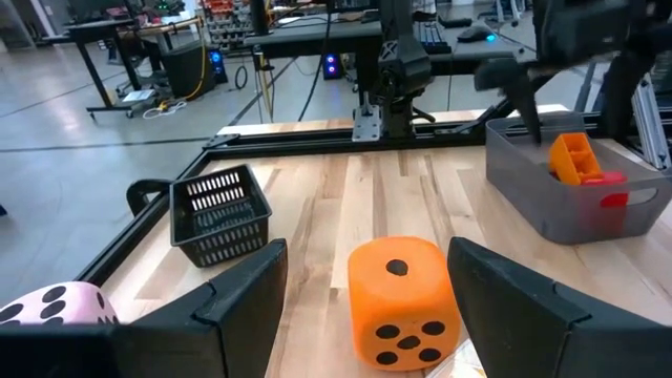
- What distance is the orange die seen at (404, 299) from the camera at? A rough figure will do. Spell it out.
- Twenty-four centimetres.
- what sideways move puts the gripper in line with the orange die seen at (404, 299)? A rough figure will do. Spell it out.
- Four centimetres right.
